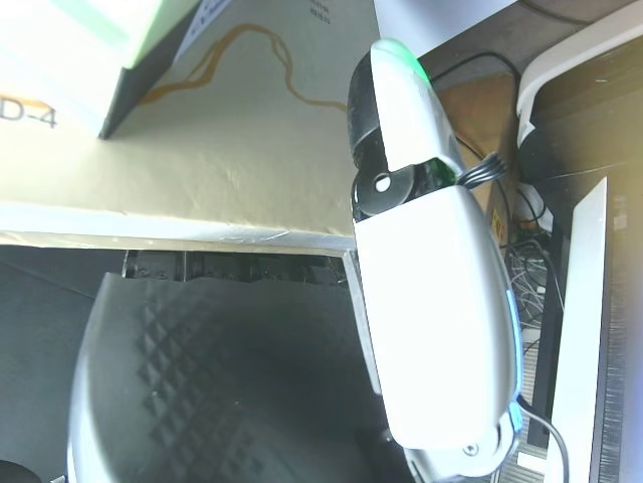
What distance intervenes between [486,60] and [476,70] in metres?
0.029

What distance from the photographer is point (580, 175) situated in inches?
25.42

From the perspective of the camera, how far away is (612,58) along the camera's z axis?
1.753 feet

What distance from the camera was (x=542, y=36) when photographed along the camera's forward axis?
2.082 ft

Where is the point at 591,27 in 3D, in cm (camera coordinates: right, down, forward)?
(47.4, -43.4, 58.4)

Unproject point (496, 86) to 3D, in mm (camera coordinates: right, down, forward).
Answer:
(355, -385, 707)

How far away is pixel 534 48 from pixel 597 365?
0.609 meters

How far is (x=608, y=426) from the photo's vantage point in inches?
18.04

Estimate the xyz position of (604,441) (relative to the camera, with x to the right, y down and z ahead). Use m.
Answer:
(0.383, 0.247, 0.454)

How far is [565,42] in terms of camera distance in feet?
2.029

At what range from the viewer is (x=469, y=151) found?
67.2 centimetres

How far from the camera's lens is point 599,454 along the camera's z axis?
1.478 feet

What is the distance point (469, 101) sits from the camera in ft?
2.401

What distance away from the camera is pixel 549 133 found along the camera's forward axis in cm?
62.1

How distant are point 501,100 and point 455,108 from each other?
0.312ft
